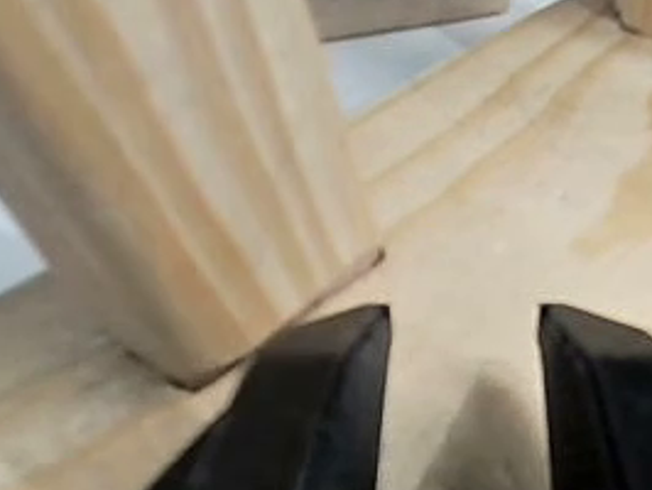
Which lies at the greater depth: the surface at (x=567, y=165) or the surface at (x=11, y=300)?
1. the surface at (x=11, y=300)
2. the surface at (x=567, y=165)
2
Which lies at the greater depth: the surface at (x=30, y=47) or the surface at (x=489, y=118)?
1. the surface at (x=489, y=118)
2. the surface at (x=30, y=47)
1
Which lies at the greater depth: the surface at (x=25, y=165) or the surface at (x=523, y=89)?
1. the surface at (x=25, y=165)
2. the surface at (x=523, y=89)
2
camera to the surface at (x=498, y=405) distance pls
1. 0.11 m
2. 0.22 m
1
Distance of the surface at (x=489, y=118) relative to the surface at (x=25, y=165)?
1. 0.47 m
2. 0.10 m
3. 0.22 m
2
